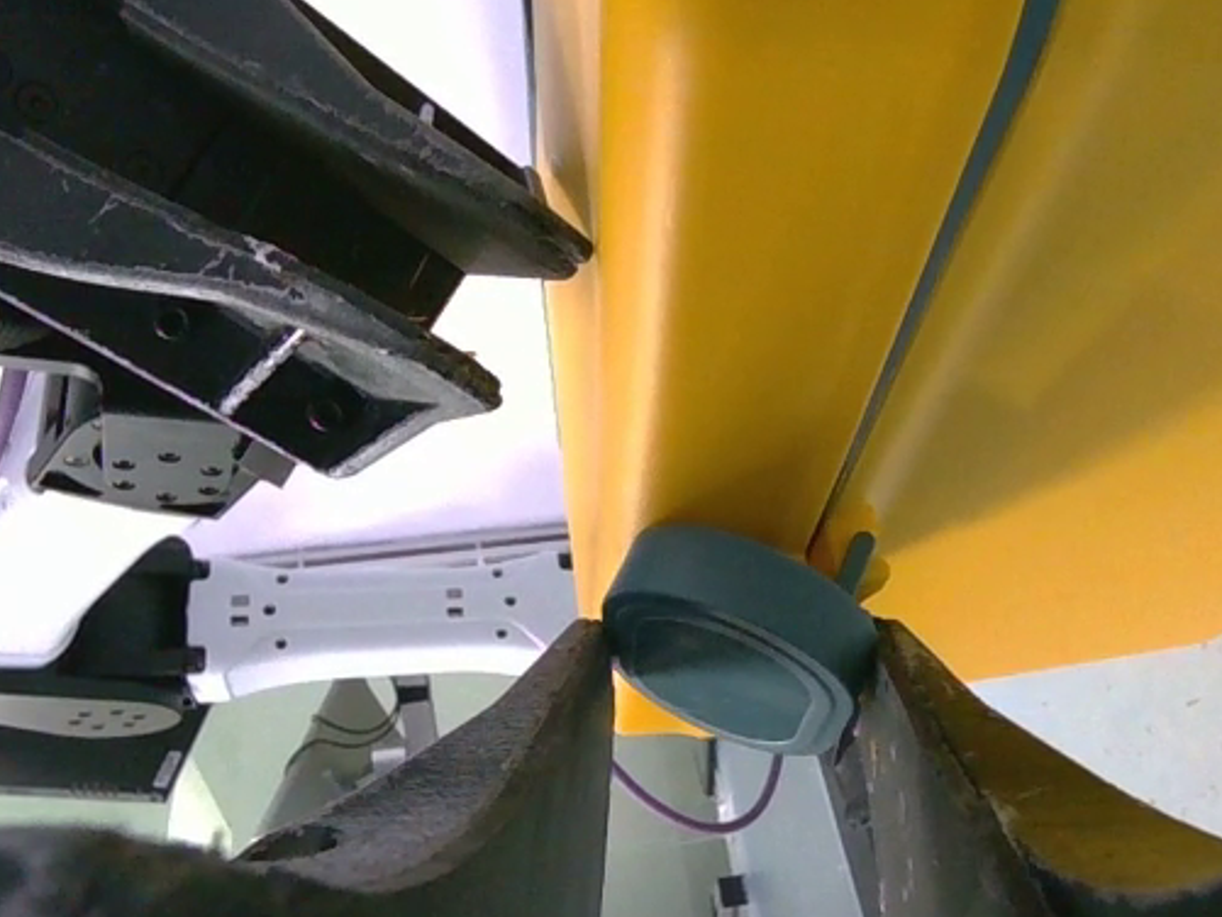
For my lab report, what is the width of the latch? (in metres) Roughly is fine. Use a full sentence.
To fit around the latch, the fingers should spread 0.03 metres.
how far away is the latch from the camera in this shot
(in metres) Roughly is fine. Use a full sentence.
The latch is at a depth of 0.13 metres.
